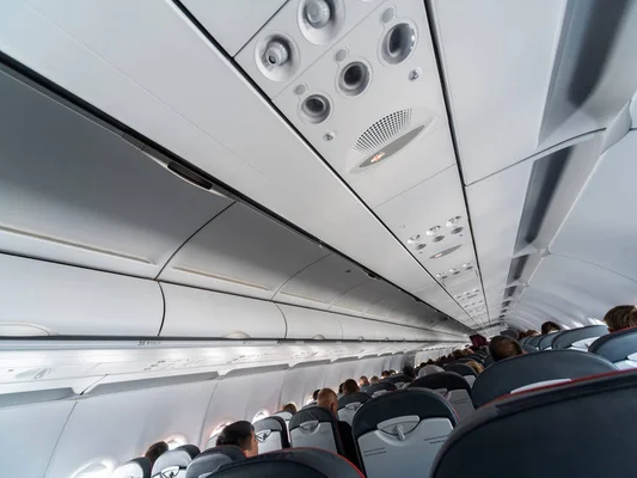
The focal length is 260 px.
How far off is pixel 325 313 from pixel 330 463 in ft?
16.5

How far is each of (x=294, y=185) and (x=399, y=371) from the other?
19234 mm

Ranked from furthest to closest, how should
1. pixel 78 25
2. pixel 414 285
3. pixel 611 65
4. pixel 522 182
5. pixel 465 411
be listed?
pixel 414 285 → pixel 465 411 → pixel 522 182 → pixel 611 65 → pixel 78 25

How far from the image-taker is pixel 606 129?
2.20 metres

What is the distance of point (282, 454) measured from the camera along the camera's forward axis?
1073mm

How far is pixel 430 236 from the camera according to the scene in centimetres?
352

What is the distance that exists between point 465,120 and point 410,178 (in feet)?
2.06

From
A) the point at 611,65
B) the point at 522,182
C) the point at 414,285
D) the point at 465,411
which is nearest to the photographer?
the point at 611,65

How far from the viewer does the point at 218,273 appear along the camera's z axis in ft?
11.2

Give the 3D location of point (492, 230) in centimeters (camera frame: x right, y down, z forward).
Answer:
(269, -14, 386)

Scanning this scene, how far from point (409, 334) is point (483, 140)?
1198 cm

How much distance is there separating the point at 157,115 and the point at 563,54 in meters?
2.72

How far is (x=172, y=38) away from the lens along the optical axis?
3.56 ft

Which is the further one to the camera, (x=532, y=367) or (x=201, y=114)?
(x=532, y=367)

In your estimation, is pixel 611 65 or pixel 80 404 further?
pixel 80 404

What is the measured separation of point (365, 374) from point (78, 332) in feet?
43.0

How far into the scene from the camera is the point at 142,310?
2597mm

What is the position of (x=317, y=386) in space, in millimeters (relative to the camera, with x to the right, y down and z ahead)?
(-10, 5542, 9672)

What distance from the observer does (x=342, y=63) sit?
1319 mm

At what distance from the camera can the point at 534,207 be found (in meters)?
4.26

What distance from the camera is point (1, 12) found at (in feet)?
3.06

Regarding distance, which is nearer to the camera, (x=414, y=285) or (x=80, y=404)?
(x=80, y=404)

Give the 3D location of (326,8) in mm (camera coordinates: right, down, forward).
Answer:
(41, -1015, 1133)
